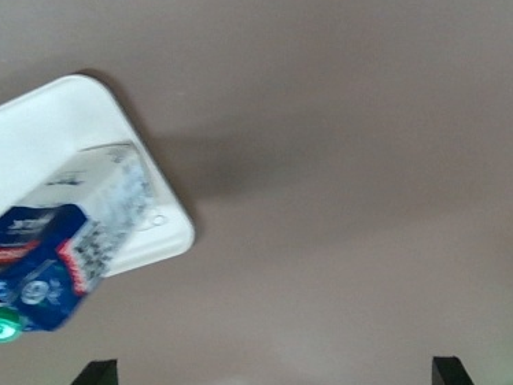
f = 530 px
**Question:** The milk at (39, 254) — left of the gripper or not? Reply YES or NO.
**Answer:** YES.

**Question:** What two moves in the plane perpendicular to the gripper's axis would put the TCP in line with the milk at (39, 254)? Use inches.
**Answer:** 7.3 to the left; 1.0 down

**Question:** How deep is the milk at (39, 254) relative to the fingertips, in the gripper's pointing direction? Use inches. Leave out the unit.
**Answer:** 8.8

